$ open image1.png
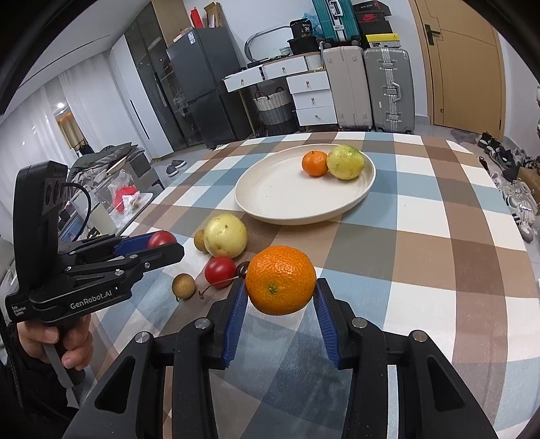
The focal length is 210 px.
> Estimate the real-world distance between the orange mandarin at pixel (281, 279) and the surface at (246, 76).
About 2176 mm
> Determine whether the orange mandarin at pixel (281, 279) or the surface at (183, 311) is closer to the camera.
The orange mandarin at pixel (281, 279)
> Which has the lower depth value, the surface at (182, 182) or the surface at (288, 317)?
The surface at (288, 317)
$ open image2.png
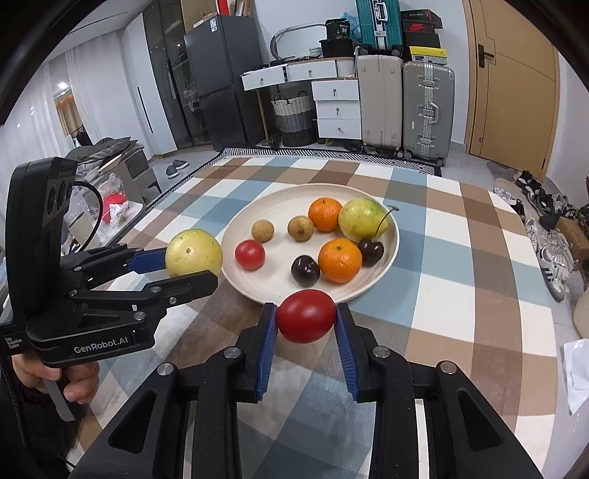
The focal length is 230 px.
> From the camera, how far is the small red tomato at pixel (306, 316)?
About 111 mm
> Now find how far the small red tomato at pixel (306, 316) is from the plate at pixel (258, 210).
About 244 mm
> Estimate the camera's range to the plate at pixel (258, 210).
About 324 mm
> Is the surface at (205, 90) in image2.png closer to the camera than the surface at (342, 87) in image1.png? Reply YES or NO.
NO
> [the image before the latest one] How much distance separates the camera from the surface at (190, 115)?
About 2363 mm
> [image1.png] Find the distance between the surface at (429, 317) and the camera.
About 135 mm
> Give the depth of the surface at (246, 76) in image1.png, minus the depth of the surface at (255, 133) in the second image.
-500 mm
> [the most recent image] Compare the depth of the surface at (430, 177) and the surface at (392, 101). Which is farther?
The surface at (392, 101)
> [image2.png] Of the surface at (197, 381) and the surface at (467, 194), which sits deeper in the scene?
The surface at (467, 194)
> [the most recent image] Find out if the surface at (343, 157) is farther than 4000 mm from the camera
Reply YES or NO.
NO
